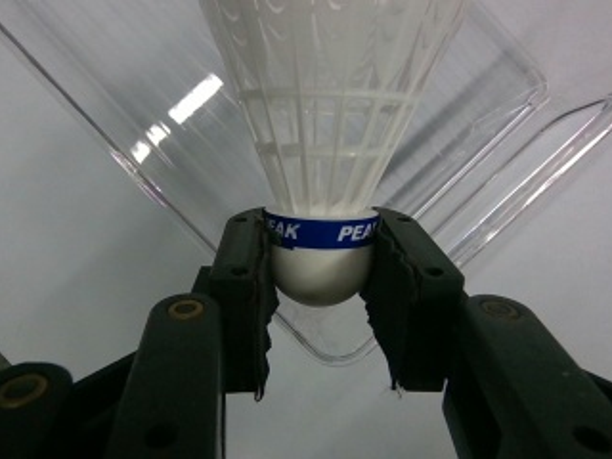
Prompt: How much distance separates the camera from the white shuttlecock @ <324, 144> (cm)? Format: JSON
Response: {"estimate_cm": 8.5}

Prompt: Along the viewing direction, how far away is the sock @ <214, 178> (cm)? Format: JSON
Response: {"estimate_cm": null}

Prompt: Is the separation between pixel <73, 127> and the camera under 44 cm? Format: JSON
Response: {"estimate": true}

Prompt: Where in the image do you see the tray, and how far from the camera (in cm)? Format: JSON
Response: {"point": [484, 115], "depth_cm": 19.3}

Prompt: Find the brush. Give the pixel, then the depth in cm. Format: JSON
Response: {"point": null, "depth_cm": null}

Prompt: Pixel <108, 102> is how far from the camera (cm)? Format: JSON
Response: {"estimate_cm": 18.0}

